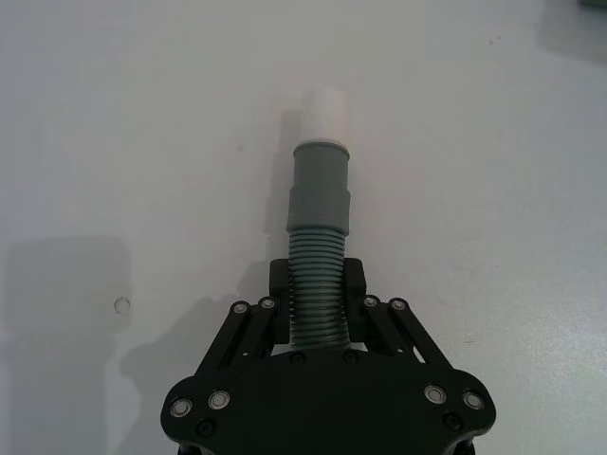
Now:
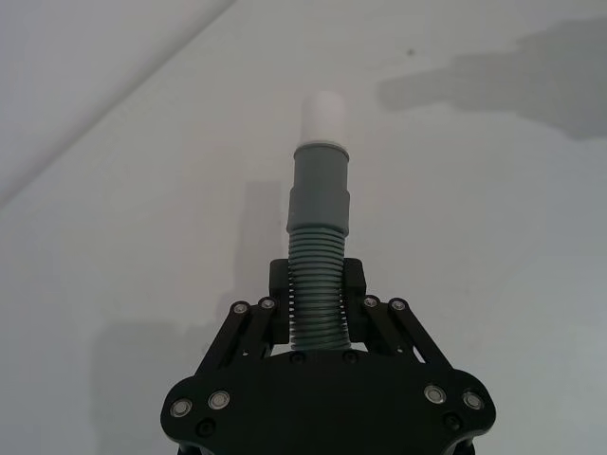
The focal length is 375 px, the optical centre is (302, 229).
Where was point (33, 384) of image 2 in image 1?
out of view
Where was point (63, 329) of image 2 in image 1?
out of view
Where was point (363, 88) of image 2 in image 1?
out of view
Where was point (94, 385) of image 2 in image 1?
out of view
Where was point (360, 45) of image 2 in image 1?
out of view
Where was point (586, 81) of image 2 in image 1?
out of view
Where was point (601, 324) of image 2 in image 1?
out of view
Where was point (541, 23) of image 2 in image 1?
out of view
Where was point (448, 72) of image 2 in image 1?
out of view
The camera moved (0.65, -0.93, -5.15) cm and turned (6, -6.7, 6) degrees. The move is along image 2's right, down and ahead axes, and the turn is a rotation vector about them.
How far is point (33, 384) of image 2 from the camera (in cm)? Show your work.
Match in image 1: out of view, so can't triangulate
Depth by eye ≈ 17.8 cm
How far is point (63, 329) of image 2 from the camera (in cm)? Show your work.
Match in image 1: out of view, so can't triangulate
Depth by eye ≈ 18.7 cm
